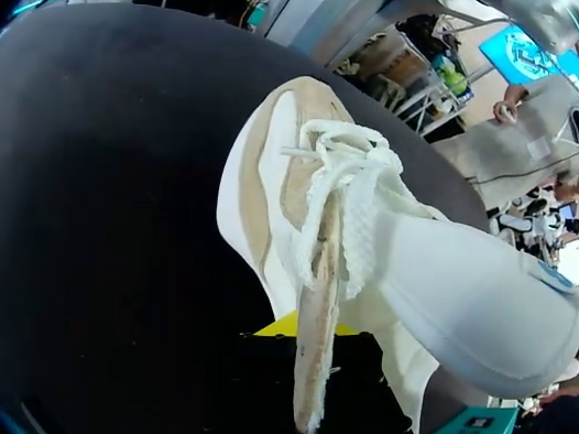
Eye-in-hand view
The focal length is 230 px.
Input: What's the distance from my viewpoint to the spot at 411,141 in meters? Round it.
Output: 0.43 m
Input: Calculate the distance from the spot at 454,196 to the spot at 324,213. [meters] Round it.
Output: 0.56 m
Input: If you measured straight from the spot at 257,170 to the spot at 377,56 with a ruler, what would you get in meters? Round it.
Output: 2.17 m
Input: So how far away from us is the spot at 454,196 in this picture in meters? Round it.
Output: 0.47 m
Input: Is the spot at 252,216 less than 0.08 m out from the lens? Reply YES or NO.
Output: NO
